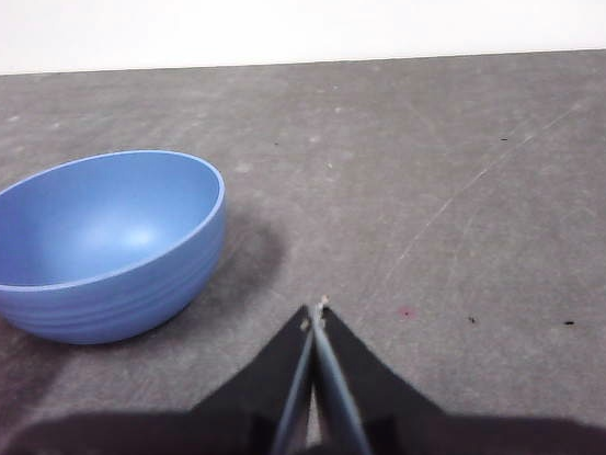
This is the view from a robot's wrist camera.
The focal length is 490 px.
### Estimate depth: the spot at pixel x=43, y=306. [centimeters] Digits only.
23.2

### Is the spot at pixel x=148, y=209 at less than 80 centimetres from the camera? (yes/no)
Yes.

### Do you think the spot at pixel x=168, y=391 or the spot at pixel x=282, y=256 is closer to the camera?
spot at pixel x=168, y=391

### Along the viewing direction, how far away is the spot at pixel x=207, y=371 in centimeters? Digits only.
27.5

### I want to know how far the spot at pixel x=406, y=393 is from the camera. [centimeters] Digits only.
8.6

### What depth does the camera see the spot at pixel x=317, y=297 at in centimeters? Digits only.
31.5

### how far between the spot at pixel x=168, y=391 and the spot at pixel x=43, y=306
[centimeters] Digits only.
7.8

